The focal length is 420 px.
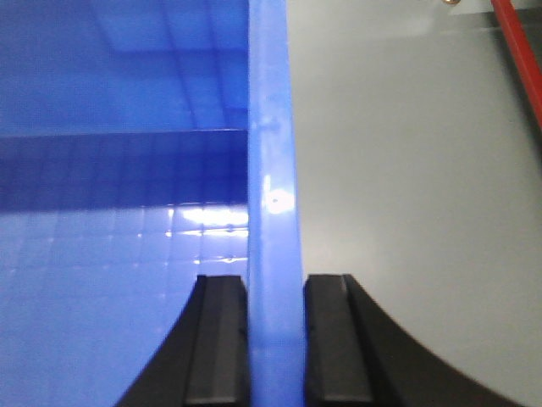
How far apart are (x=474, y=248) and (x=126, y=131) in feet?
3.823

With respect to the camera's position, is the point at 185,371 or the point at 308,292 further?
the point at 308,292

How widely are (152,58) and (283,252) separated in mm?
180

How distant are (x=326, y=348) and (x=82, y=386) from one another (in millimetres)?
226

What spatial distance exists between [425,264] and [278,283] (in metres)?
1.205

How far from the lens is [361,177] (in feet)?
4.113

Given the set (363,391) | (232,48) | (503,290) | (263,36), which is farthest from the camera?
(503,290)

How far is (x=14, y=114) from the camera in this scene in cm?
29.6

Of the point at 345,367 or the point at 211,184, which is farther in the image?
the point at 211,184

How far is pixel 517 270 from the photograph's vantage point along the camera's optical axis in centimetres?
121.4

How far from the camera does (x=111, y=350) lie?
0.872 ft

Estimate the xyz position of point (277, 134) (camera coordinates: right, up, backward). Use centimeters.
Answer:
(0.3, 2.2, -16.2)

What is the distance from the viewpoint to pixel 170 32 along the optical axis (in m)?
0.243

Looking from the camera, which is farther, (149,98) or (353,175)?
(353,175)

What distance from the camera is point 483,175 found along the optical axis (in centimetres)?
125.0

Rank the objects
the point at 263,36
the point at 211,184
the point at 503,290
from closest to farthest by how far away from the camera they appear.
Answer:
the point at 263,36 → the point at 211,184 → the point at 503,290

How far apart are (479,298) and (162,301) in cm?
114.0

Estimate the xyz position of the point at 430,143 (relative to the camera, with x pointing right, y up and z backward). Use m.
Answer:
(0.477, 0.141, -1.245)

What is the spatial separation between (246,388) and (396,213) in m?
1.217

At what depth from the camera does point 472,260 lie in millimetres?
1213

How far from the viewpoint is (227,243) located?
29.5 cm

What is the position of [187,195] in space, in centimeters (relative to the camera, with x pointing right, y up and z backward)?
(-6.0, -0.3, -30.7)

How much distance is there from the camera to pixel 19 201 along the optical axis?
311 mm
